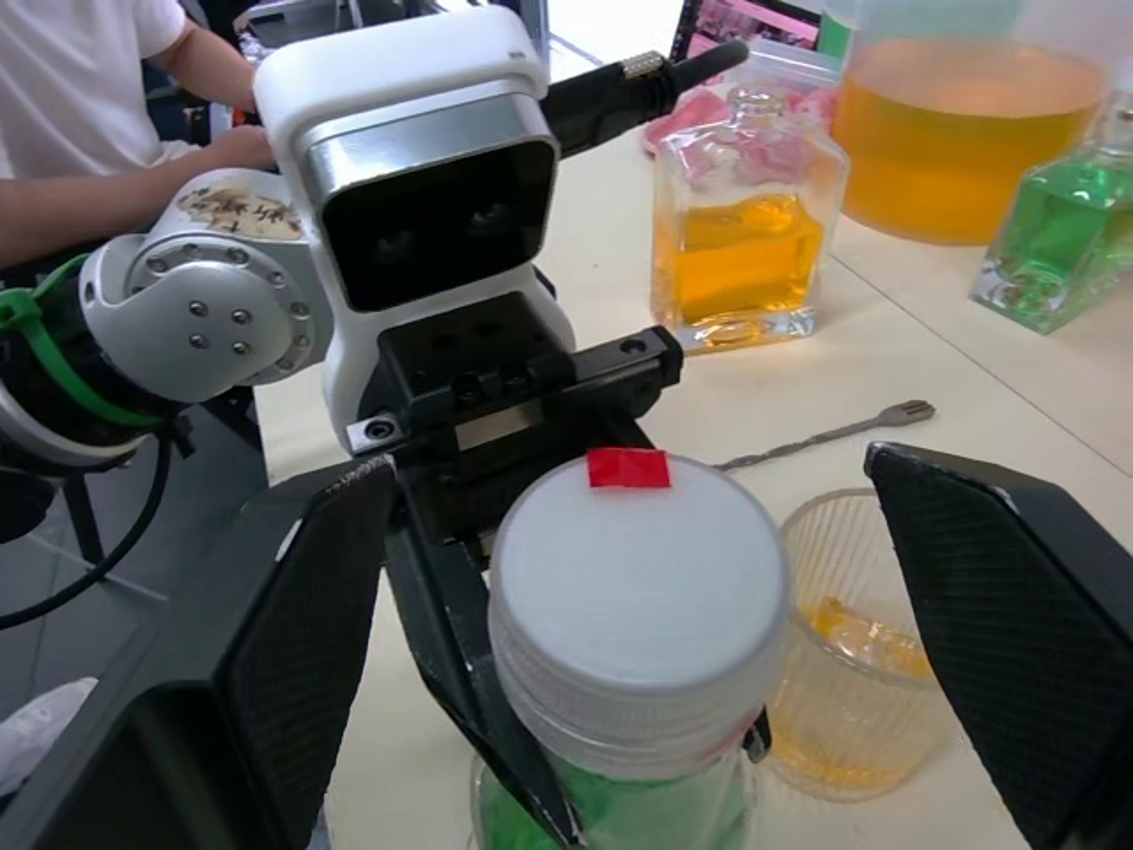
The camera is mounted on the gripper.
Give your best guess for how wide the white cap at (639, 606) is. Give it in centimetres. 3.8 cm.
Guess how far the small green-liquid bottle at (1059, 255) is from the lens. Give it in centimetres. 40.8 cm.
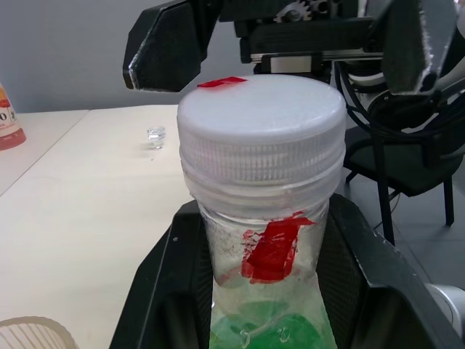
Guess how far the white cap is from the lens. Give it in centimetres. 5.3 cm.
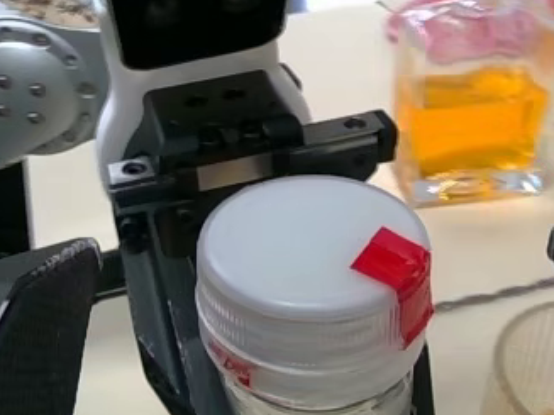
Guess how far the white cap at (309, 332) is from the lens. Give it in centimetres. 9.2 cm.
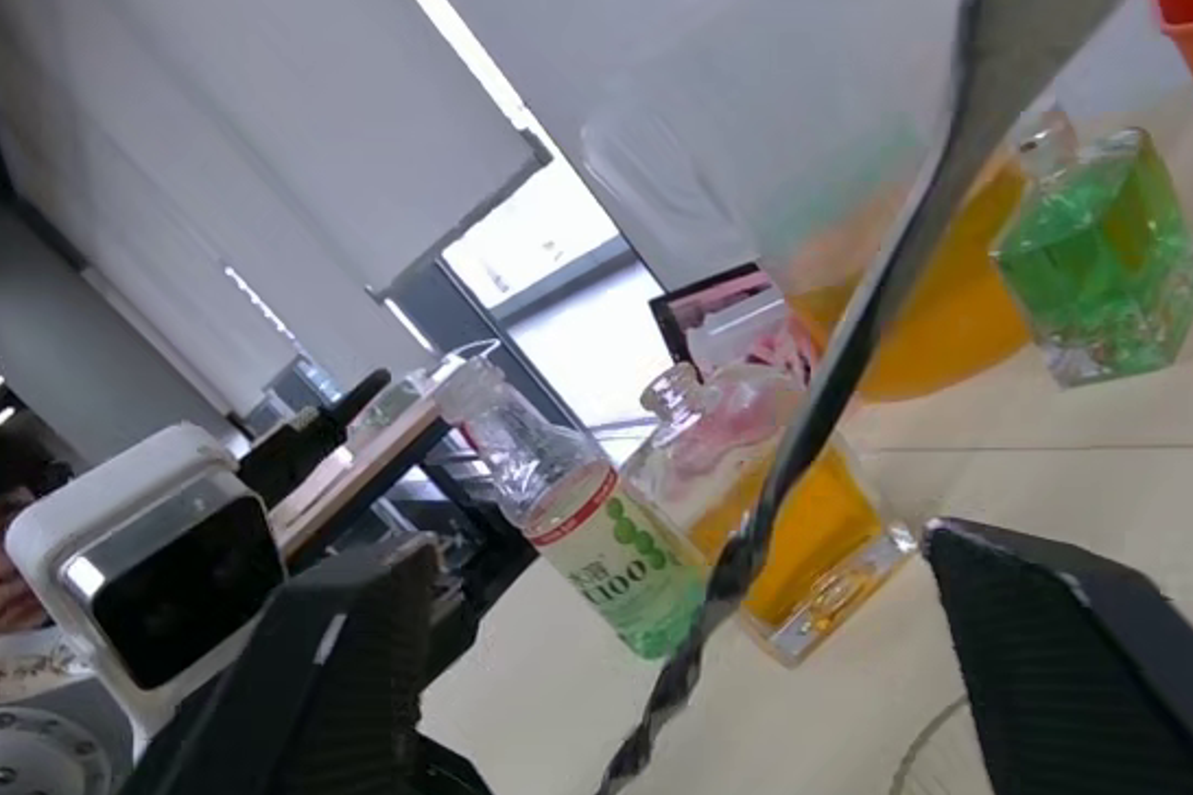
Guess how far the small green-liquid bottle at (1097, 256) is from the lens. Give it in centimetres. 39.6 cm.
